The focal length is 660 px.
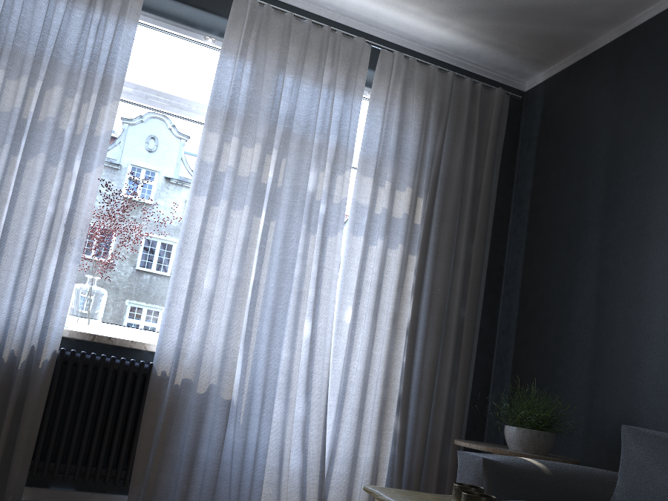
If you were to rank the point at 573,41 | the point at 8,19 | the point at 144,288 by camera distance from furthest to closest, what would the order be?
the point at 573,41
the point at 144,288
the point at 8,19

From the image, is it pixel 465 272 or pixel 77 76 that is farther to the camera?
pixel 465 272

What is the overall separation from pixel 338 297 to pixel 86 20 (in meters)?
1.90

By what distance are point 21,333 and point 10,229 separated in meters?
0.48

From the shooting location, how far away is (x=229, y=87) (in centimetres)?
359

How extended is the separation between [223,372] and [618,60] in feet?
9.05

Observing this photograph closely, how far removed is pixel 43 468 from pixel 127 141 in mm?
1774

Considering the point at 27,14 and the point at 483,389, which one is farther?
the point at 483,389

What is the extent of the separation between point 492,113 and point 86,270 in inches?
102

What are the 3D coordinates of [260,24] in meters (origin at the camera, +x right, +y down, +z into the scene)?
(-0.41, -1.25, 3.69)

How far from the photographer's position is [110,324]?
11.6ft

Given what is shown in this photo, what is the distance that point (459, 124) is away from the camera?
4.07 metres

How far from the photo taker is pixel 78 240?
3197 mm

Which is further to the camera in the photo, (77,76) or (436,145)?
(436,145)

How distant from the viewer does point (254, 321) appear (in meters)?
3.39

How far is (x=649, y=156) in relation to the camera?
3291mm

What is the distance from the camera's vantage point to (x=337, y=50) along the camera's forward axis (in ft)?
12.5

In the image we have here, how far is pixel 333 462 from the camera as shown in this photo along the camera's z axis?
344 centimetres

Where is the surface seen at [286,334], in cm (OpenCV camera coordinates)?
(-25, 44, 347)

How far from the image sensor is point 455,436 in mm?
3720

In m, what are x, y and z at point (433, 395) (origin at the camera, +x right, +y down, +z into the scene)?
(0.56, 0.83, 3.71)

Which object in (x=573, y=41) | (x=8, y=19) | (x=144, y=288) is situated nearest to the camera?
(x=8, y=19)

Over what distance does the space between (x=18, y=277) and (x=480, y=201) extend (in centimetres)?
257
